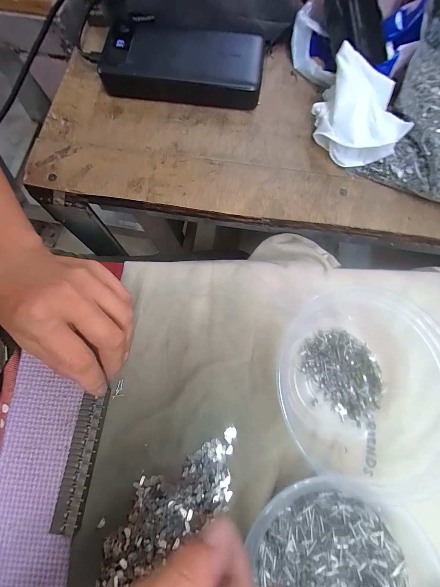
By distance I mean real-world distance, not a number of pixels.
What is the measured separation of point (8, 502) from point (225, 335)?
0.679ft

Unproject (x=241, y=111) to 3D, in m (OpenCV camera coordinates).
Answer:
(0.022, -0.185, 0.260)

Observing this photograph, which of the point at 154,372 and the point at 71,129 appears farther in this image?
the point at 71,129

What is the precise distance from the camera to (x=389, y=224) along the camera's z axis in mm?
231

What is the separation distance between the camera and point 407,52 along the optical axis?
0.21 m

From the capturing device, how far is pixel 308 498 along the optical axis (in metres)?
0.18

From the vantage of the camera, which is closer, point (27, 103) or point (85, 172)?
point (85, 172)

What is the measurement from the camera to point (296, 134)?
254 millimetres

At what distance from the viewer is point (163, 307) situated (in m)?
0.23

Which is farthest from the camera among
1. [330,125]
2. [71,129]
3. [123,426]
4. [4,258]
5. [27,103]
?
[27,103]

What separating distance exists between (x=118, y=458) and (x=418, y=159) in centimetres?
34.6

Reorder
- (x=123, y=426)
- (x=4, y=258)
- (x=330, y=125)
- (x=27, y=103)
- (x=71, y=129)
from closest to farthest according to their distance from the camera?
(x=4, y=258), (x=123, y=426), (x=330, y=125), (x=71, y=129), (x=27, y=103)

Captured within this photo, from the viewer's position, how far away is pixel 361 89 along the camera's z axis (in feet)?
0.70

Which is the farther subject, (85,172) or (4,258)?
(85,172)

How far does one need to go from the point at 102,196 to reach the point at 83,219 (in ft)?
0.19

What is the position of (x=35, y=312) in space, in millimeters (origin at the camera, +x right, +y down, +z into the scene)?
(-110, 11, 153)

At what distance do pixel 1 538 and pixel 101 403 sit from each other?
11.5 cm

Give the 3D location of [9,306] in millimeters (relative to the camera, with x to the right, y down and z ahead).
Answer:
(-132, 8, 161)

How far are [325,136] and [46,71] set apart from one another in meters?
0.49

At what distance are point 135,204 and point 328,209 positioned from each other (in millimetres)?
178

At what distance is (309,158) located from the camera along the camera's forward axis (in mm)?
247

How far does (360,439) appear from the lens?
0.21 m

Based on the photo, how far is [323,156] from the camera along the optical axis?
0.820ft
